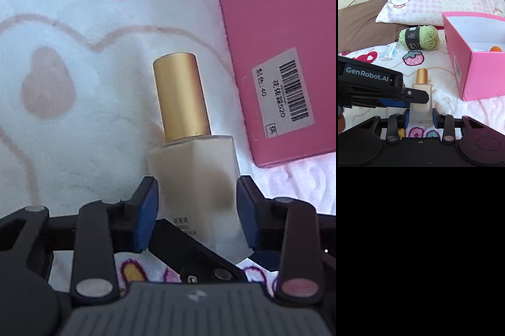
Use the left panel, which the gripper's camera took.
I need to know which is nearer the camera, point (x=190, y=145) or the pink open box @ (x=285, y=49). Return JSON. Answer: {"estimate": "point (x=190, y=145)"}
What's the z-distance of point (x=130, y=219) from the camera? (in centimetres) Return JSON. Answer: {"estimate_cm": 11.0}
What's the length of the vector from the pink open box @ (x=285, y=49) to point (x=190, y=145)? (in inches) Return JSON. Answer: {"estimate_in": 3.9}
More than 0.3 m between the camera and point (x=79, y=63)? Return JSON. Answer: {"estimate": false}
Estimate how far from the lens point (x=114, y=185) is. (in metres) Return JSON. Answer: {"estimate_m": 0.173}
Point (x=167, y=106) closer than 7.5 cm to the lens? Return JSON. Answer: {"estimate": false}
